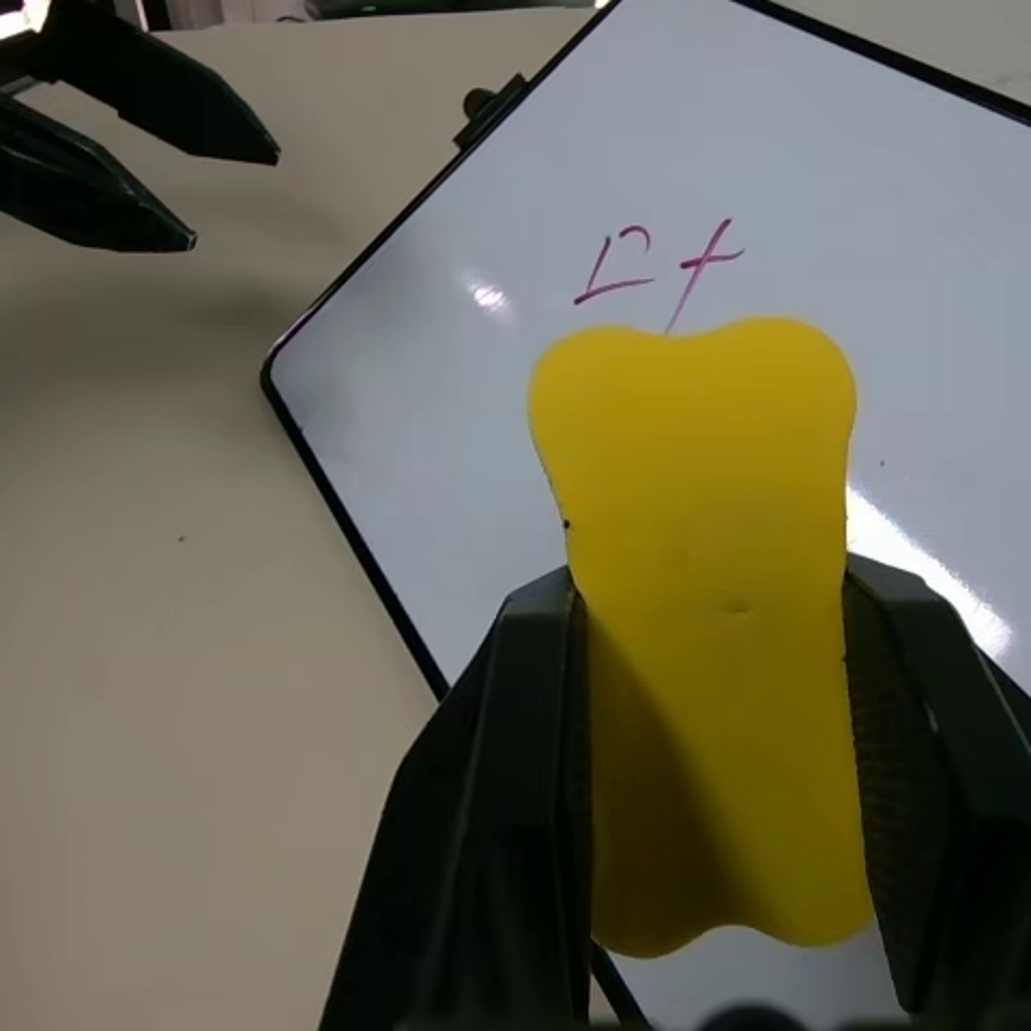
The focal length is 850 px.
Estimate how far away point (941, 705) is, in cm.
6.7
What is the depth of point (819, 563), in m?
0.089
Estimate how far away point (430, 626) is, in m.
0.220
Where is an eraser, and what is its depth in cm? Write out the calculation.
Pixel: (703, 666)
Edge pixels: (688, 335), (722, 927)
Apparent size = √((722 - 688)² + (927 - 335)²) = 593 px
Actual size ≈ 6.2 cm
Depth = focal length × actual size / apparent size = 850 × 6.2 / 593 = 8.9 cm
